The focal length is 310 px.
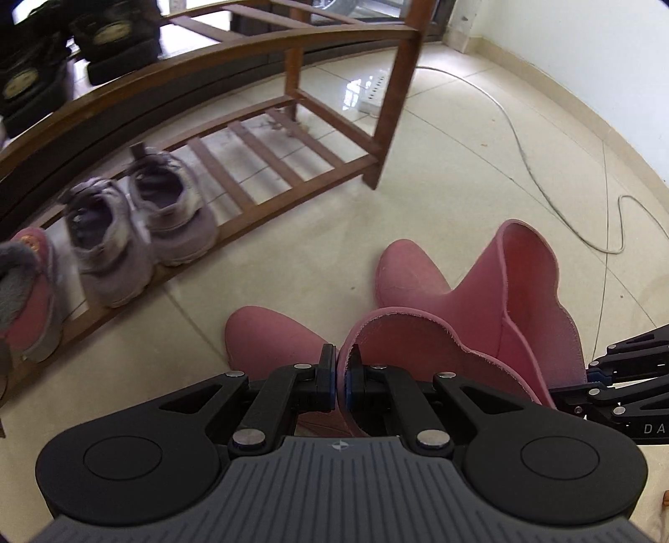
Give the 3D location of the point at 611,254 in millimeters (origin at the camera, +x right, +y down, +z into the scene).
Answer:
(629, -48, 535)

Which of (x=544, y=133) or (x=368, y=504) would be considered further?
(x=544, y=133)

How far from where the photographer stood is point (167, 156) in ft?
0.92

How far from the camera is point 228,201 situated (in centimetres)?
39.4

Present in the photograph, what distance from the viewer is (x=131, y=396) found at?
10.35 inches

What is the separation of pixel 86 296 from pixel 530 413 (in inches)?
14.91

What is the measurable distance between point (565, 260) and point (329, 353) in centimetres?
55.8

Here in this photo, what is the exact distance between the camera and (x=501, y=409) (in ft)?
0.24

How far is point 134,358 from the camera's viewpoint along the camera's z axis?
0.28 metres

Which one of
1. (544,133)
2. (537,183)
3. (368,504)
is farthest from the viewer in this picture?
(544,133)

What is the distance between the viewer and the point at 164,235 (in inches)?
10.57

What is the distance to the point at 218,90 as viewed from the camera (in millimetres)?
547

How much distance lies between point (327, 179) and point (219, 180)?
0.457 feet

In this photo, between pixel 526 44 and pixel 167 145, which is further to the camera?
pixel 526 44

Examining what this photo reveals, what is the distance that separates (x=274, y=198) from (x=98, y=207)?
0.21m

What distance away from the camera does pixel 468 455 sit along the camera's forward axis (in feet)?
0.18

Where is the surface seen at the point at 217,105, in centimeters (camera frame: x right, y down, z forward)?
(-25.7, -34.7, 53.9)

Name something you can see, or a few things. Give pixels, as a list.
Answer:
- wooden shoe rack [259,167]
